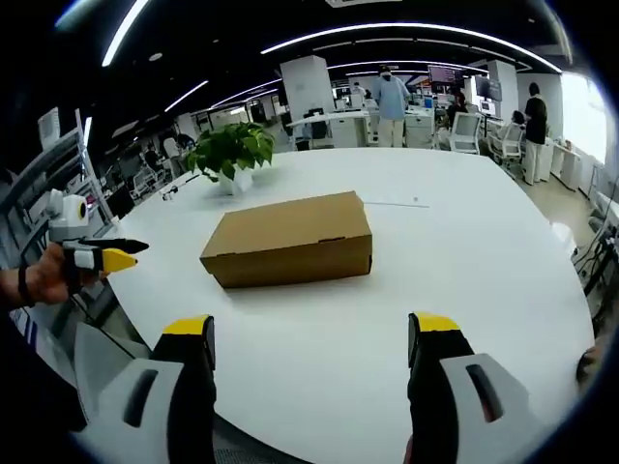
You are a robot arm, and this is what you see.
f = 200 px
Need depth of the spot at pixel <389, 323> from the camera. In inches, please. That's 10.2 inches.
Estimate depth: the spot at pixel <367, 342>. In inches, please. Its depth is about 9.6 inches.
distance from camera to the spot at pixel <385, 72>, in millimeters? Roughly 1828 millimeters from the viewpoint.
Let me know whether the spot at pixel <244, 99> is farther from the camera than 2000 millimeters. Yes.
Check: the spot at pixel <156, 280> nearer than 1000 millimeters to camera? Yes.
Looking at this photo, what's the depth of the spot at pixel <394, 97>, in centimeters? Roughly 198.6 centimeters.
